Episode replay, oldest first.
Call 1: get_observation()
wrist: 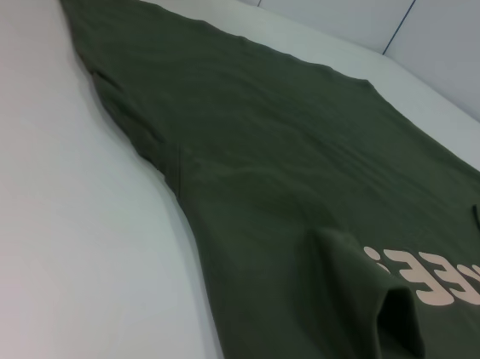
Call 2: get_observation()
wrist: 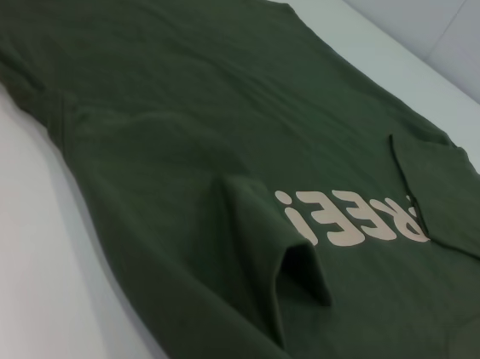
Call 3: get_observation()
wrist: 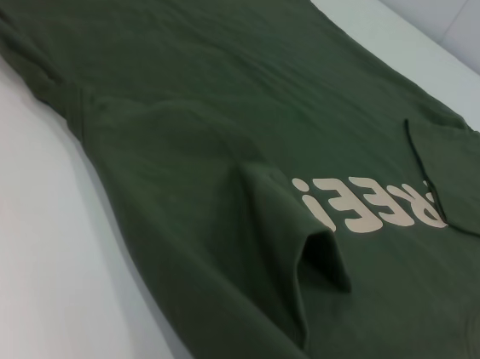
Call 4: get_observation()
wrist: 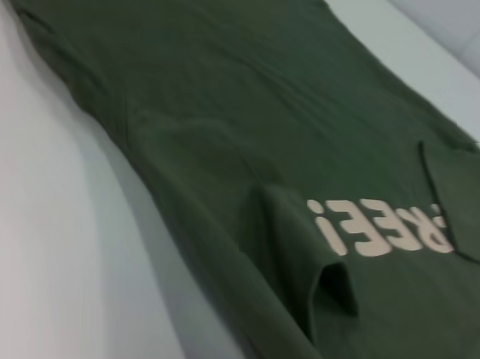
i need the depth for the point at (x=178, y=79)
43.2 centimeters
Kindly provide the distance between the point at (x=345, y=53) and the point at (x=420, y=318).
45.2 centimeters
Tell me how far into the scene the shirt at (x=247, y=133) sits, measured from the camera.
41.4 centimeters
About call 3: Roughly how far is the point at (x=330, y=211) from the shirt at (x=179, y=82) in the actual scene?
15.8 centimeters
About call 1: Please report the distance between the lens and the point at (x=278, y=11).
111.5 centimeters
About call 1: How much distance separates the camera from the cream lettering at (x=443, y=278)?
39.1 centimeters
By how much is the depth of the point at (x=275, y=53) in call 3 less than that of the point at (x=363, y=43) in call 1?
69.7 centimeters
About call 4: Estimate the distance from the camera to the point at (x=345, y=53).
70.4 centimeters
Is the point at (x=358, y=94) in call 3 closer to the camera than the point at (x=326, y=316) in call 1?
no
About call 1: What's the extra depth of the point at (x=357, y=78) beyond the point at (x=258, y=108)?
36.4 centimeters
